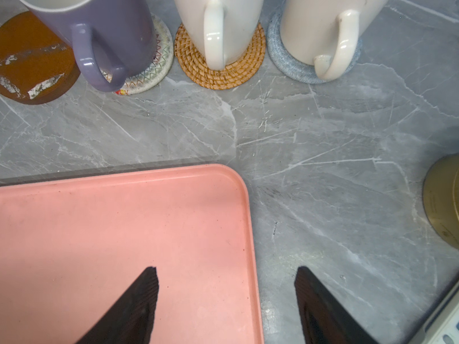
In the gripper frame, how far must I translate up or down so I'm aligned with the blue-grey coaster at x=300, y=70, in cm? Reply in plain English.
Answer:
Jog 8.0 centimetres up.
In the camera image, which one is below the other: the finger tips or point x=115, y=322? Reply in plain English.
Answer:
In the camera image, point x=115, y=322 is below the finger tips.
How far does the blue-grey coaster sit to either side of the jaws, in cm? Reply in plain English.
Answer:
8.3 centimetres to the right or so.
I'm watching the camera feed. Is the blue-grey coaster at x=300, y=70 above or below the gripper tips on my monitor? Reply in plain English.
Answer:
In the frame, the blue-grey coaster at x=300, y=70 is above the gripper tips.
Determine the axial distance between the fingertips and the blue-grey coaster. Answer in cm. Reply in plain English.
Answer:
About 17.8 centimetres.
